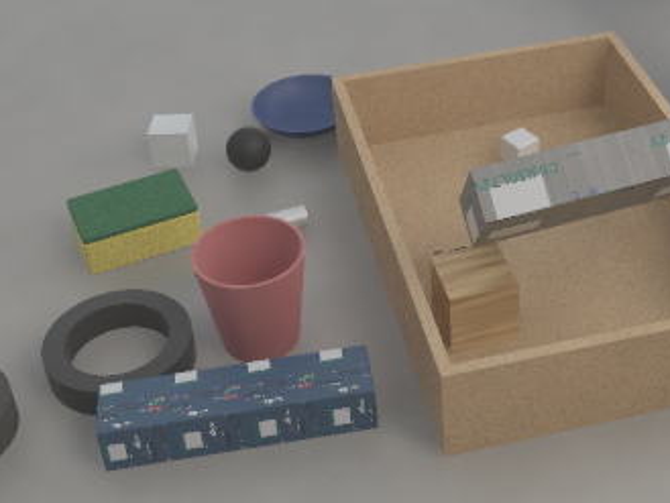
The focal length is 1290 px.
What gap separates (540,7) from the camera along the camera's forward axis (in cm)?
133.9

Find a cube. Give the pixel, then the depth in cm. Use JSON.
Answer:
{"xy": [475, 296], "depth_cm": 91.5}

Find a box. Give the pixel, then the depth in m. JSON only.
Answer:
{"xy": [235, 408], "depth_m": 0.873}

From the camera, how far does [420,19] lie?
1338 mm

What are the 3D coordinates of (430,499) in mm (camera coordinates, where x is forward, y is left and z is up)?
(846, -62, -161)

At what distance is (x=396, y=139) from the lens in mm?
1161

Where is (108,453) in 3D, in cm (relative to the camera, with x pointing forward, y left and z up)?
(87.9, 15.0, -13.3)

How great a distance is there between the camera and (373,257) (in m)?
1.042

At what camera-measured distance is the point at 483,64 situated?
3.703ft

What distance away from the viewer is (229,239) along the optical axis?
96.3 cm

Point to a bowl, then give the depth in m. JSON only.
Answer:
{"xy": [296, 106], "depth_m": 1.218}

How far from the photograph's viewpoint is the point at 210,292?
914mm

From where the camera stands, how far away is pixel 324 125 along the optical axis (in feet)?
3.904
